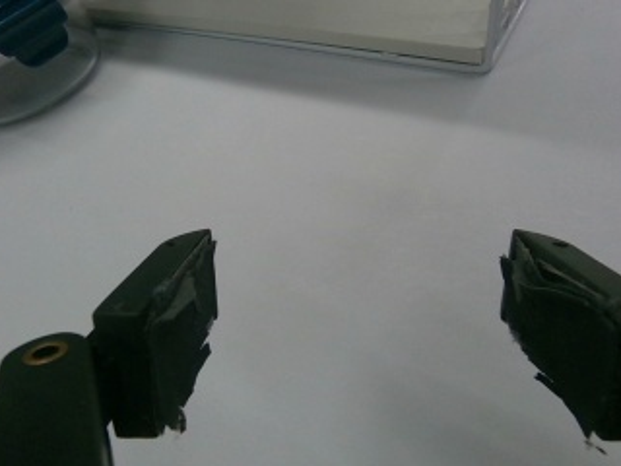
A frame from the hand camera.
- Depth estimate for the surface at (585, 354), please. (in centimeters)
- 7.1 cm
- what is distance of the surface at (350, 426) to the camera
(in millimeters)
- 145 mm
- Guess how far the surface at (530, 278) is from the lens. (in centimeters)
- 8.5 cm
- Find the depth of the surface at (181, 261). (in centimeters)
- 8.4 cm
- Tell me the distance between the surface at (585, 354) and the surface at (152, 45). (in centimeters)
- 36.1 cm
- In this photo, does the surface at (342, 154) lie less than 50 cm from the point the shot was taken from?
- yes
